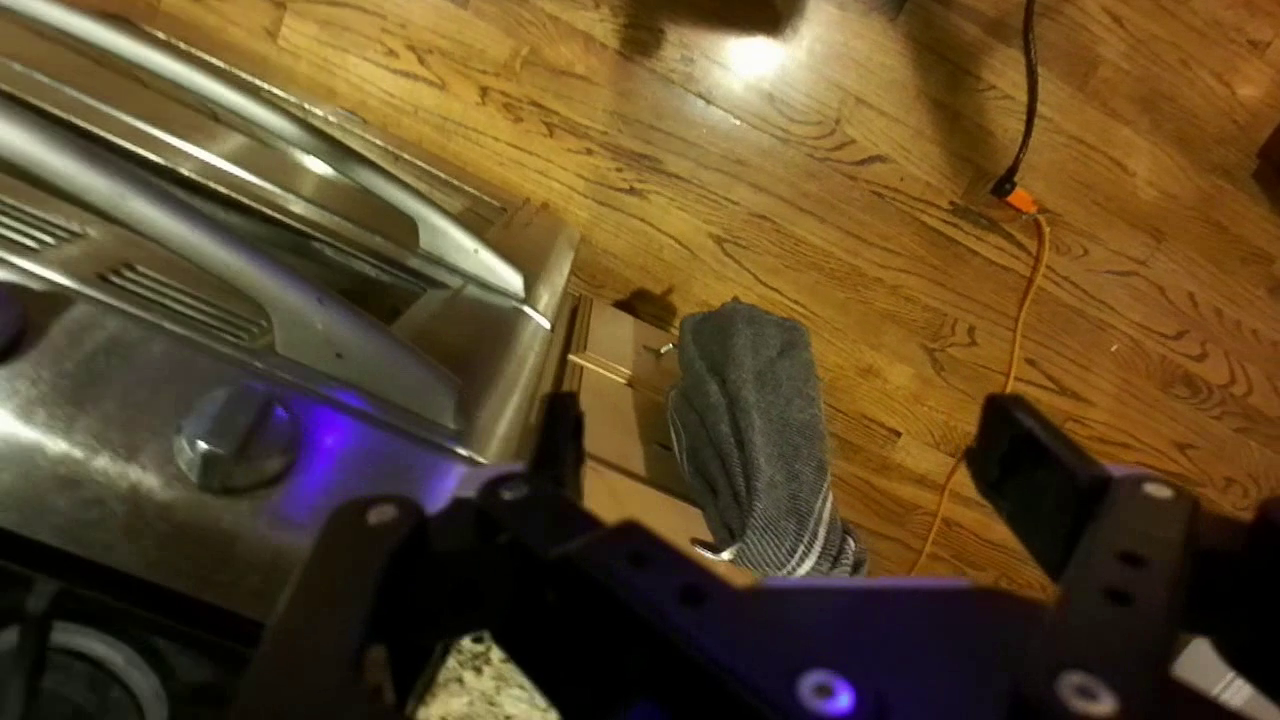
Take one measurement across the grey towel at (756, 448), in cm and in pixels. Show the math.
Actual span ≈ 12.4 cm
Endpoints: (682, 468), (824, 430)
Span in pixels = sqrt((824 - 682)^2 + (468 - 430)^2) = 147 px
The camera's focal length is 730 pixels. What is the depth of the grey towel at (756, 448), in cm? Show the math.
Depth = focal length * actual span / span in pixels = 730 * 12.4 / 147 = 61.6 cm
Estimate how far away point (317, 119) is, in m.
1.085
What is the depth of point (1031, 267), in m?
1.254
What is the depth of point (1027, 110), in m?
1.167
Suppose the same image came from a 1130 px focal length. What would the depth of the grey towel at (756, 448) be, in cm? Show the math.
Depth = focal length * actual span / span in pixels = 1130 * 12.4 / 147 = 95.3 cm
